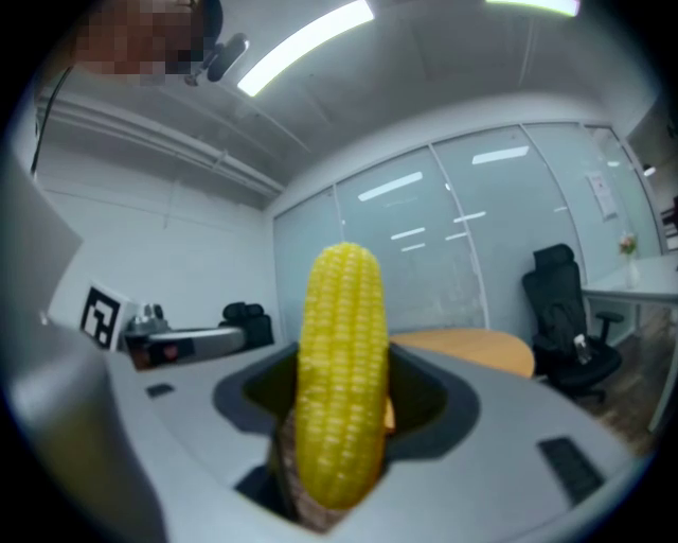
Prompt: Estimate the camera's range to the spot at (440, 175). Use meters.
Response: about 1.146 m

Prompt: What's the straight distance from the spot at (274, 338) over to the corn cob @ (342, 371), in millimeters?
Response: about 2308 mm

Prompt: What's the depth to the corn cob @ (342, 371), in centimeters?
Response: about 8.6 cm

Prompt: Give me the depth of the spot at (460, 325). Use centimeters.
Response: about 101.6 cm

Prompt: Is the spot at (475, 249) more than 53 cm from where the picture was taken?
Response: yes

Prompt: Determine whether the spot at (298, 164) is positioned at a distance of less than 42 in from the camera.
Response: no

